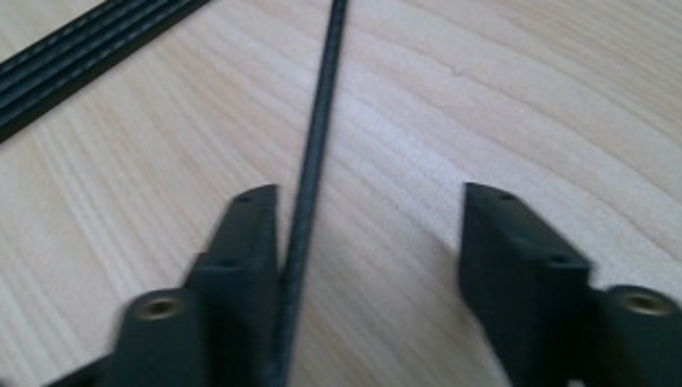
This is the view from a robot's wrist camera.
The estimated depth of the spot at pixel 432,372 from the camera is 10.2cm.
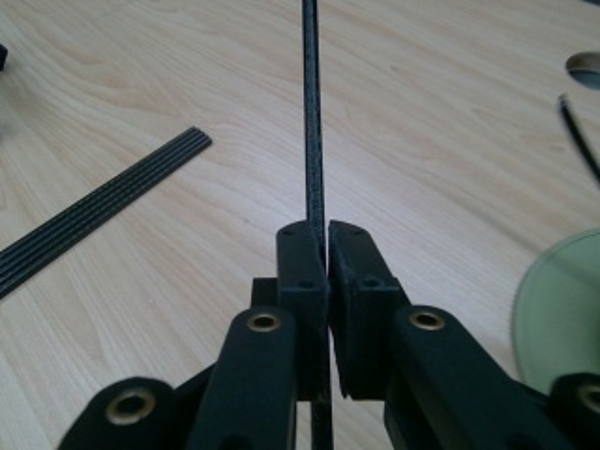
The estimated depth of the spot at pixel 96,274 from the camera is 24.1cm.
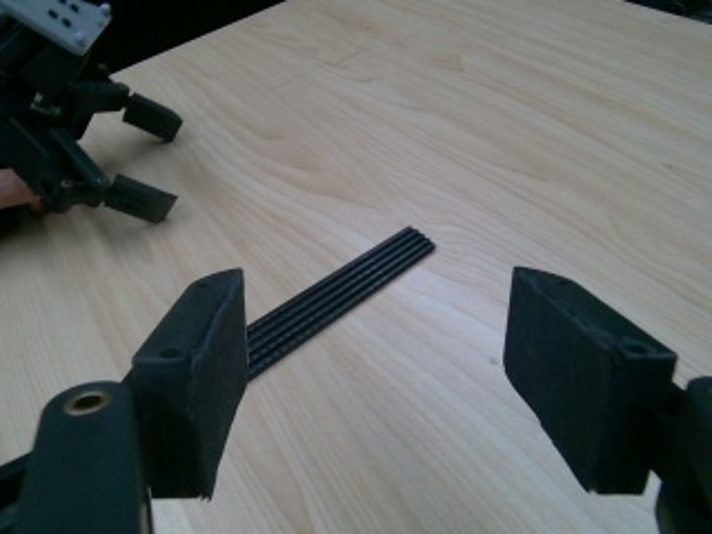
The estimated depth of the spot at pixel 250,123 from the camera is 38.6cm.
